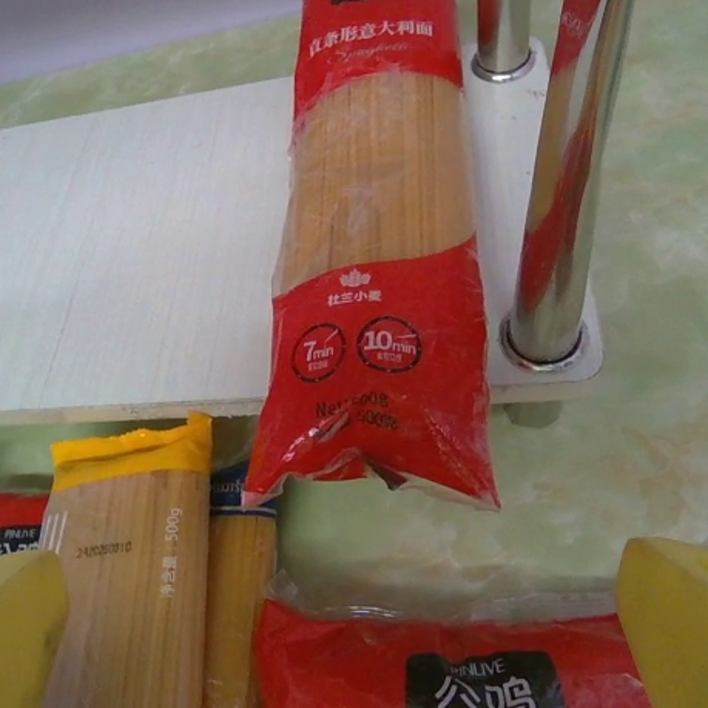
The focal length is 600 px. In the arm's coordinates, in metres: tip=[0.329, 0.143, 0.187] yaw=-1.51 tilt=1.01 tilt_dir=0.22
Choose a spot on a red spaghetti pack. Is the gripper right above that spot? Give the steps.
Red spaghetti pack: pixel (361, 662)
Going straight down, the gripper lands at: (439, 649)
Gap right in the picture ~ -0.026 m
Gap up in the picture ~ -0.003 m
Picture right, in the arm's axes = (cos(yaw), sin(yaw)) = (cos(-1.51), sin(-1.51)) = (0.061, -0.998)
Picture up, in the arm's axes = (-sin(yaw), cos(yaw)) = (0.998, 0.061)
Move = gap right * picture right + gap up * picture up = -0.026 * (0.061, -0.998) + (-0.003) * (0.998, 0.061) = (-0.005, 0.026) m
New position = tip + move = (0.329, 0.143) + (-0.005, 0.026) = (0.324, 0.169) m
Distance to move = sqrt((-0.005)**2 + 0.026**2) = 0.026 m
Lined up (within 0.02 m)? 0.026 >= 0.02, so no
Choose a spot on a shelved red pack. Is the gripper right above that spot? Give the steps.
Shelved red pack: pixel (378, 392)
Going straight down, the gripper lands at: (439, 649)
Gap right in the picture ~ -0.005 m
Gap up in the picture ~ 0.066 m
Picture right, in the arm's axes = (cos(yaw), sin(yaw)) = (cos(-1.51), sin(-1.51)) = (0.061, -0.998)
Picture up, in the arm's axes = (-sin(yaw), cos(yaw)) = (0.998, 0.061)
Move = gap right * picture right + gap up * picture up = -0.005 * (0.061, -0.998) + 0.066 * (0.998, 0.061) = (0.066, 0.009) m
New position = tip + move = (0.329, 0.143) + (0.066, 0.009) = (0.395, 0.152) m
Distance to move = sqrt(0.066**2 + 0.009**2) = 0.067 m
Lined up (within 0.02 m)? 0.067 >= 0.02, so no
